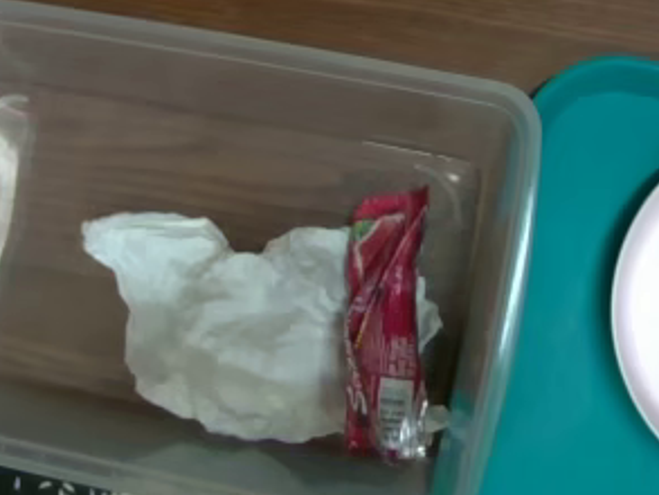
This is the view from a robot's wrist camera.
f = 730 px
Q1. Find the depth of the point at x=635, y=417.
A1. Close to 0.360 metres.

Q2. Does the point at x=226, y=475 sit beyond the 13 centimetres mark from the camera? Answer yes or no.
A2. yes

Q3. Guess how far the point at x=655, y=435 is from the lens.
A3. Roughly 0.338 metres from the viewpoint.

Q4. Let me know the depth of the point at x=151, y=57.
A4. 0.329 metres.

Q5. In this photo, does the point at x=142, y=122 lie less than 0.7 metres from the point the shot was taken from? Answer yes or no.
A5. yes

